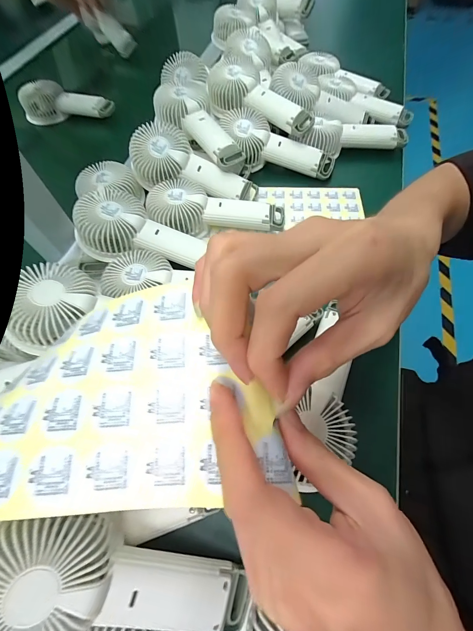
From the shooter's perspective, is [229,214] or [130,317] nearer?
[130,317]

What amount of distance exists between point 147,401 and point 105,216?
0.264 m

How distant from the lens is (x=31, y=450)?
0.129 m

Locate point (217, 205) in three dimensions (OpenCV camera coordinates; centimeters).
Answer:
(-2.5, -14.3, 36.5)

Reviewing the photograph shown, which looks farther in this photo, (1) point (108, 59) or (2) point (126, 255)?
(1) point (108, 59)

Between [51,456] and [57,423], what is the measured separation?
0.047 ft

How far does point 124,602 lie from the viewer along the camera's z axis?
0.579 ft

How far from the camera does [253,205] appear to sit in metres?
0.371

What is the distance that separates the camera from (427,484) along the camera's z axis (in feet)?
0.970

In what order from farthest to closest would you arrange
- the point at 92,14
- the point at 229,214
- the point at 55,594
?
the point at 92,14 → the point at 229,214 → the point at 55,594

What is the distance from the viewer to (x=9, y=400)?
14.9 cm

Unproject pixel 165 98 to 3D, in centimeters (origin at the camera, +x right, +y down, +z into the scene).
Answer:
(-10.4, -31.7, 41.0)

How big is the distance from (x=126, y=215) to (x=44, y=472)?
0.912 feet

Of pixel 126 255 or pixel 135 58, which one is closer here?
pixel 126 255

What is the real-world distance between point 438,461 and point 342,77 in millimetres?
598

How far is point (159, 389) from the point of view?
5.46 inches

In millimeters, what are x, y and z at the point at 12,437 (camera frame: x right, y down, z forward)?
(-107, 59, 134)

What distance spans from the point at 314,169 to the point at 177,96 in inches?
8.83

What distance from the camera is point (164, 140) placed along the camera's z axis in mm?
366

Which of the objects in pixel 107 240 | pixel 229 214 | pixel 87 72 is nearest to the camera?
pixel 107 240

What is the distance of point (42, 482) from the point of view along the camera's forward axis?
12.4cm

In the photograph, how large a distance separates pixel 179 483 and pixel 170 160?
37.8cm

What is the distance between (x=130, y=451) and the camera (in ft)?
0.426
